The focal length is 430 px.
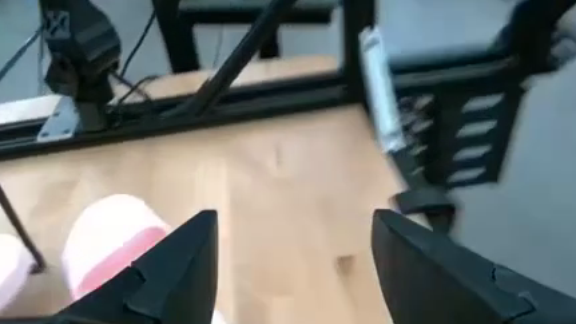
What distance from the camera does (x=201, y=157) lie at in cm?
55.3

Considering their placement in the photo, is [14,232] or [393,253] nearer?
[393,253]

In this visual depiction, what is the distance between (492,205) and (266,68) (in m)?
1.246

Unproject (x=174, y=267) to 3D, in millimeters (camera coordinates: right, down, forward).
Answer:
(-19, 18, 73)

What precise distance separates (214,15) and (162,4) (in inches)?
4.20

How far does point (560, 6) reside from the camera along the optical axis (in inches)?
23.11

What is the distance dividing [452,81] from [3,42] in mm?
3517

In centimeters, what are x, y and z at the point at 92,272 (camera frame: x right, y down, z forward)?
(-16.1, 9.1, 34.7)

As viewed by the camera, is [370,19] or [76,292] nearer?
[76,292]

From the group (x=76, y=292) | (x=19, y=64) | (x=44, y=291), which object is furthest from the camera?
(x=19, y=64)

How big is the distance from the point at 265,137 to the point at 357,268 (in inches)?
9.50

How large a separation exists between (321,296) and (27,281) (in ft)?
0.945

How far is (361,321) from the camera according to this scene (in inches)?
13.92

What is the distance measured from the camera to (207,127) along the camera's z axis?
2.002 feet

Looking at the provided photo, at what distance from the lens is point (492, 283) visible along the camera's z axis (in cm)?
6.9

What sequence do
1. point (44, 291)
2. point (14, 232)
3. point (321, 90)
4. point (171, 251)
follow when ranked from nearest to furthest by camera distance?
point (171, 251)
point (44, 291)
point (14, 232)
point (321, 90)

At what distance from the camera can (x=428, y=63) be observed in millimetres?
663

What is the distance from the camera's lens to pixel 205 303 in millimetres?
87

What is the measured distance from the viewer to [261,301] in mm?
375

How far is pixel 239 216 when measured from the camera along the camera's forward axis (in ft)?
1.509

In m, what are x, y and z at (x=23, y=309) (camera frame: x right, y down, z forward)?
(-0.246, 0.137, 0.385)

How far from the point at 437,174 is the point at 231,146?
13.25 inches
